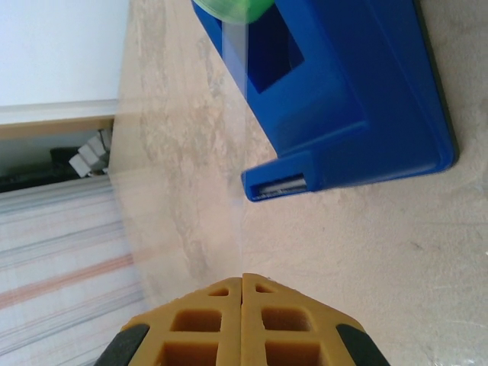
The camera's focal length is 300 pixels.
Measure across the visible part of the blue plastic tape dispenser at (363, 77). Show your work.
Real span ≈ 7.4 cm
Edges: (245, 97), (436, 66)
Span in pixels = sqrt((436 - 245)^2 + (97 - 66)^2) = 193 px
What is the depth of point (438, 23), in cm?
11.1
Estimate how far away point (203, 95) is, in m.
0.282
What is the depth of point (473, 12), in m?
0.102
